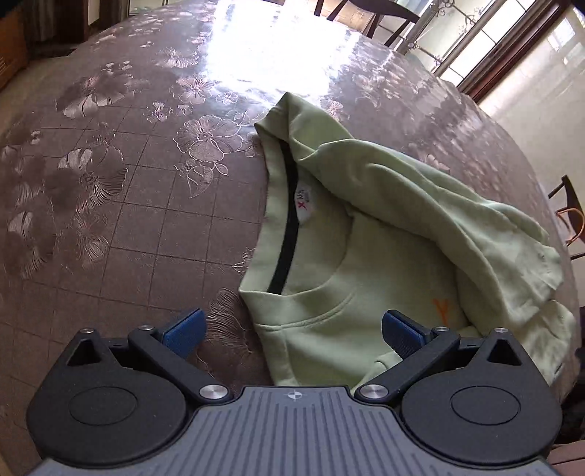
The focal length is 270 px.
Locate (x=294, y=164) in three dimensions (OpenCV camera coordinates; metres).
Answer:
(0.000, -0.070, 0.223)

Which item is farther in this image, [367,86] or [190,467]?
[367,86]

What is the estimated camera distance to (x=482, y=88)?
181.6cm

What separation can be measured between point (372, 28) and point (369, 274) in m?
1.314

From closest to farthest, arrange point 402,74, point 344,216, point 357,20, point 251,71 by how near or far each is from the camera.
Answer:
point 344,216
point 251,71
point 402,74
point 357,20

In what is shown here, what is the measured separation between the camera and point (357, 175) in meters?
0.202

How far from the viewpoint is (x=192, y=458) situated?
1.61 inches

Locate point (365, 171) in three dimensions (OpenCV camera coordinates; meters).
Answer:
(0.055, -0.059, 0.200)

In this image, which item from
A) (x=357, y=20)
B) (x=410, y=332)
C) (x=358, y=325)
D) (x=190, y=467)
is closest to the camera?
(x=190, y=467)

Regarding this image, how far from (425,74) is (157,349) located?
75.6 cm

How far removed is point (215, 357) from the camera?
0.148 m

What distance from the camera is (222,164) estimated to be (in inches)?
7.93

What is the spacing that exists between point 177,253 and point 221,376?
0.265 ft

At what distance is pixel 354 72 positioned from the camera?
362 mm

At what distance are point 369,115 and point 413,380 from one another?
1.068ft

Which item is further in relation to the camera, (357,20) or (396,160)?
(357,20)

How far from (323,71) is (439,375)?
388mm

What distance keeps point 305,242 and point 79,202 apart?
171 mm

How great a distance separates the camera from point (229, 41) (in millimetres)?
290

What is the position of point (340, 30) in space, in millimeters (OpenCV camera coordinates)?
(101, -482, 459)

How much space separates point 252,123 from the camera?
0.760ft

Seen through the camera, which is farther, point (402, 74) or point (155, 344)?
point (402, 74)

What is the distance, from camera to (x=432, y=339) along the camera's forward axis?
8.4 cm
